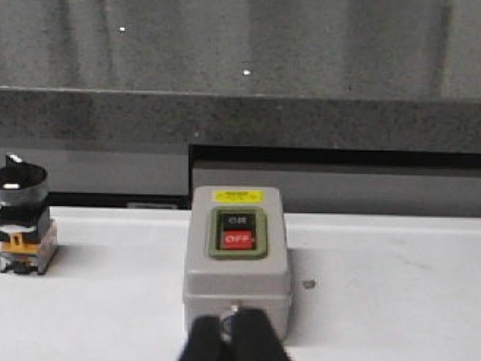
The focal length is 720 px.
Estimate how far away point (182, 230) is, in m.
0.51
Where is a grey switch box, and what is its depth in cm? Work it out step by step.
Pixel: (236, 250)
Edges: (185, 257), (289, 264)
Size in the image = sqrt((289 - 185)**2 + (264 - 257)**2) = 104 px
Real size ~ 5.7 cm
Depth = focal length * real size / size in the image = 720 * 5.7 / 104 = 39.5 cm
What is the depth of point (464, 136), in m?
0.49
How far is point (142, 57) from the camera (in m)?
0.56
